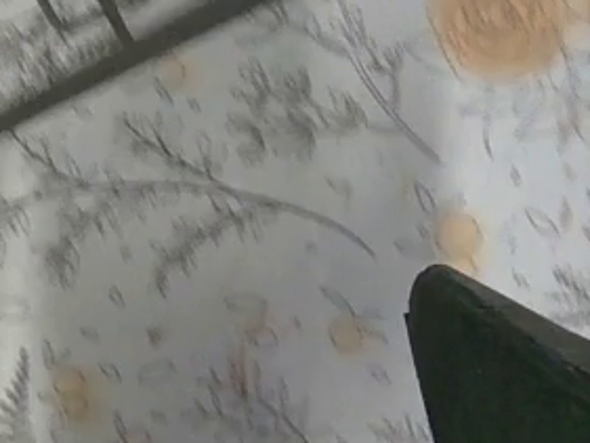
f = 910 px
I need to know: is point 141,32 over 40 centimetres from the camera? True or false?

false

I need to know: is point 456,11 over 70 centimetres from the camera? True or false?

false

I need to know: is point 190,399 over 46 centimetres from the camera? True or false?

false

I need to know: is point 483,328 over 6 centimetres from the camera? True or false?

true

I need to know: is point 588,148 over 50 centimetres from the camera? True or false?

false

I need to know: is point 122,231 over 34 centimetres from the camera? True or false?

false

